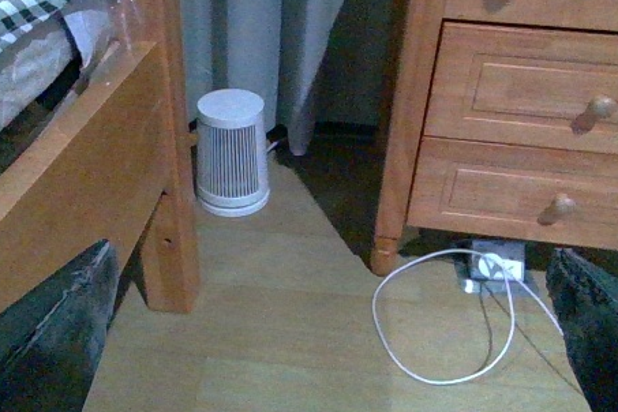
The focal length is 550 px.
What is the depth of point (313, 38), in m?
0.97
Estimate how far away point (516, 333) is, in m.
0.76
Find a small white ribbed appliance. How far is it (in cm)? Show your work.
Location: (233, 169)
Edge pixels: (233, 89), (233, 216)
Apparent span = 216 - 89 = 127 px
Actual span ≈ 21.8 cm
Depth = focal length * actual span / apparent span = 550 * 21.8 / 127 = 94.4 cm
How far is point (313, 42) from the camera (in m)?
0.97
